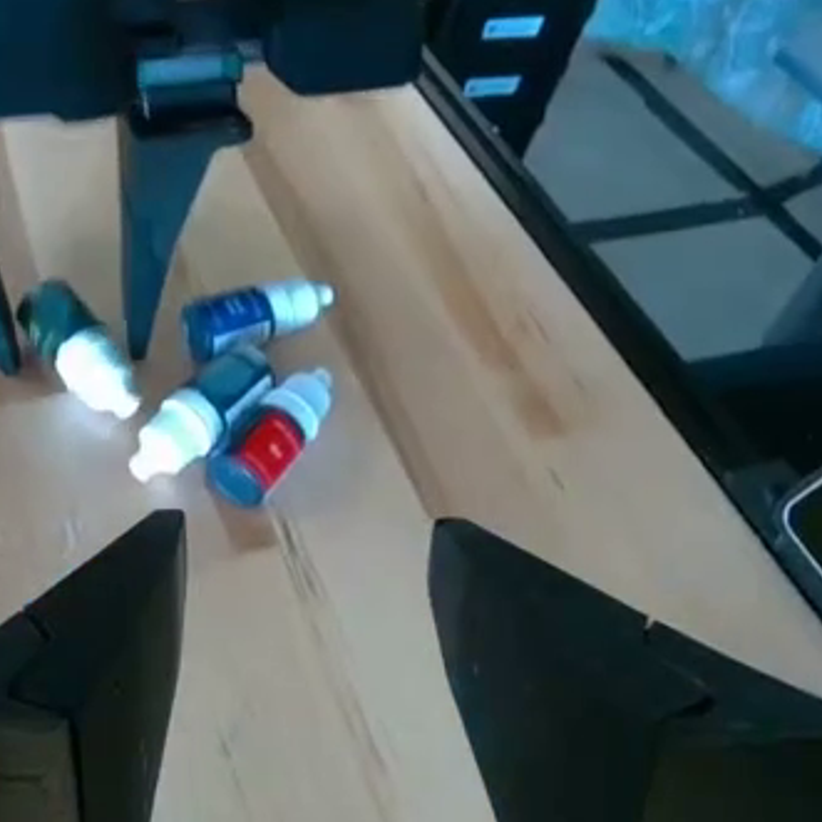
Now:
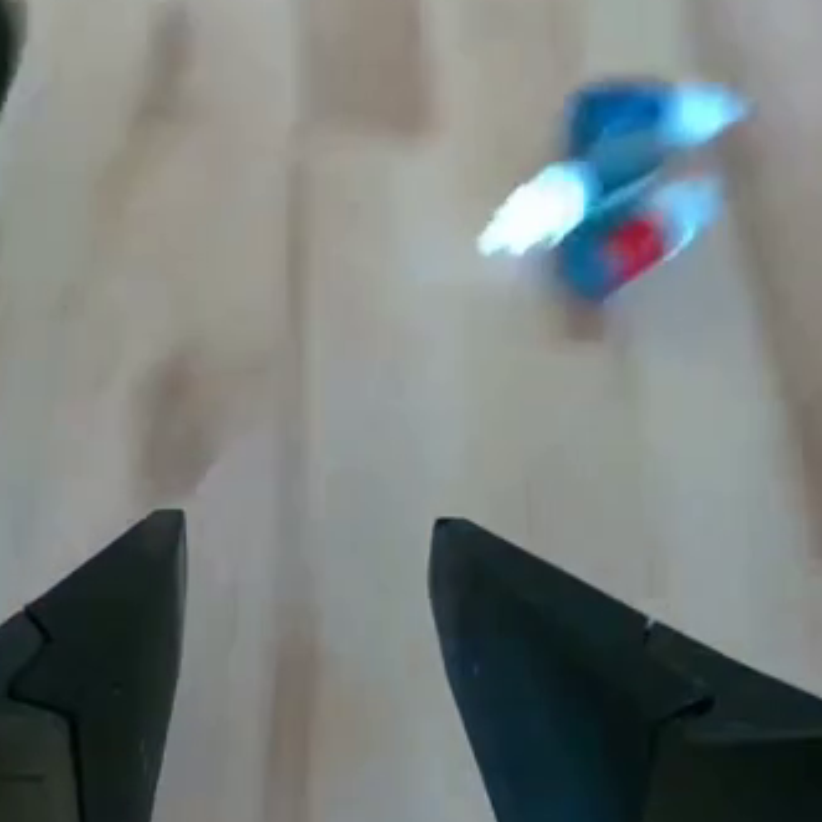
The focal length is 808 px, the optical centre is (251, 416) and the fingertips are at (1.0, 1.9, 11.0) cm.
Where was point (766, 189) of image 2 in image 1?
[374, 357]
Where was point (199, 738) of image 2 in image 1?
out of view
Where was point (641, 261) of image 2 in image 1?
[280, 461]
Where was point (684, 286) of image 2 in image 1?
[328, 463]
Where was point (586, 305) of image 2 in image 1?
[244, 512]
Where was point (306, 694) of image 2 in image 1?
out of view
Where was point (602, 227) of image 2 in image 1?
[233, 433]
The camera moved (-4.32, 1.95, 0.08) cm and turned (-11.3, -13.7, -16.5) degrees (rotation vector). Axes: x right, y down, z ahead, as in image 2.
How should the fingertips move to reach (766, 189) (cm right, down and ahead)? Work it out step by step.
Match in image 1: (374, 357)
Lens distortion: small
Corrected for the turn = (374, 357) rotated by (11.3, 13.7, 16.5) degrees = (626, 255)
Parallax in x = 626 - 766 = -140 px
Pixels from centre = 626 - 251 = 375 px
Depth = (focal length · move right - pixels from centre · move ahead) / parallax = (808 · (-4.32) - 375 · 0.08) / (-140) = (-3490.56 - 30) / (-140) = -3520.56 / (-140) = 25.1 cm
Right of the camera ≈ 16.2 cm
Down from the camera ≈ -7.1 cm
From the fingertips = (right, down, depth) - fingertips = (16.2, -7.1, 25.1) - (1.0, 1.9, 11.0) = (15.2, -9.0, 14.1) cm
Would closing now pinch that exact spot? no
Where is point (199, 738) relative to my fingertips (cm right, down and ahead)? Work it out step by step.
Match in image 1: out of view, so can't triangulate
Depth ≈ 16.9 cm
Right of the camera = (x - centre x) · depth / focal length = (199 - 251) · 16.9 / 808 = -1.1 cm
Down from the camera = (y - centre y) · depth / focal length = (738 - 416) · 16.9 / 808 = 6.7 cm
From the fingertips = (right, down, depth) - fingertips = (-1.1, 6.7, 16.9) - (1.0, 1.9, 11.0) = (-2.1, 4.8, 5.9) cm
Would closing now pinch that exact spot? no
